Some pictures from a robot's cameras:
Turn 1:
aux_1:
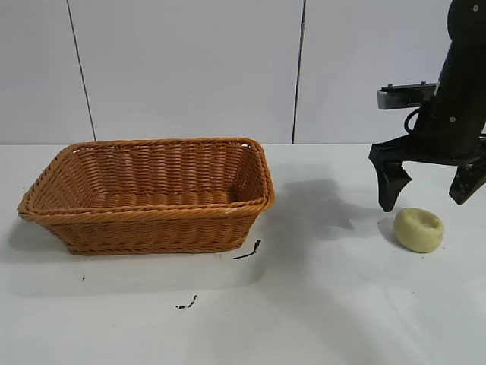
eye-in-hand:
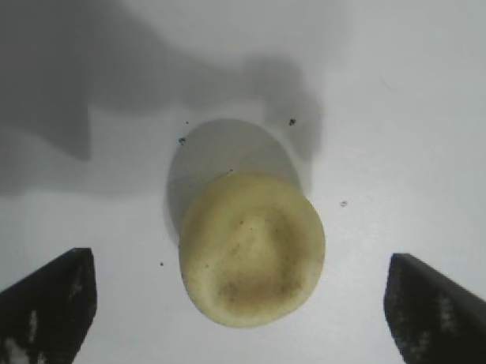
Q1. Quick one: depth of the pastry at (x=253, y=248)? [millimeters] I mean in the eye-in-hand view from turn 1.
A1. 141 mm

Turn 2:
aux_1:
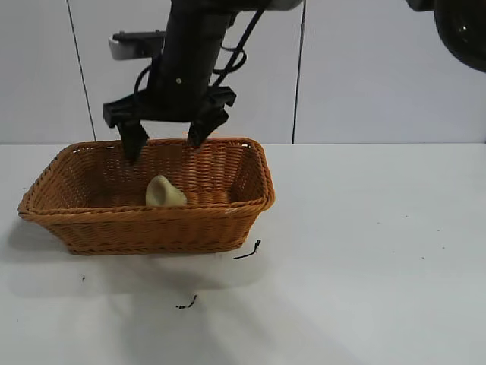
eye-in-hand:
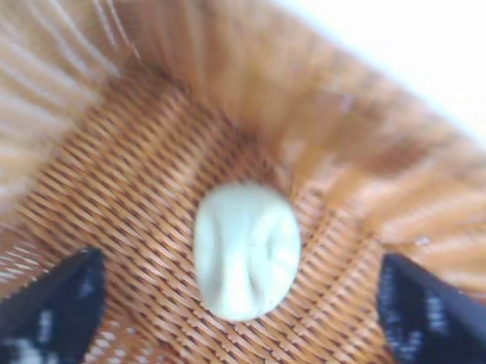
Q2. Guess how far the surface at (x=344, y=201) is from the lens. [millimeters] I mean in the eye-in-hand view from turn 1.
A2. 179 mm

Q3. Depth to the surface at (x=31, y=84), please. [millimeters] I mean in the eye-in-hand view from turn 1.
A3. 159 mm

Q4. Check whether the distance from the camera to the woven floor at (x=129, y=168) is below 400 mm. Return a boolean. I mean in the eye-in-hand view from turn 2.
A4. true

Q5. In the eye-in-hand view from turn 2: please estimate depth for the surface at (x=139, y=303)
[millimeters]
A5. 233 mm

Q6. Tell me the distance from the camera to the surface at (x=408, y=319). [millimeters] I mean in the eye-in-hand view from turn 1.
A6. 110 mm

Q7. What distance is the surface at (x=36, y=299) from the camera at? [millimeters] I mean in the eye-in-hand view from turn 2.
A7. 88 mm

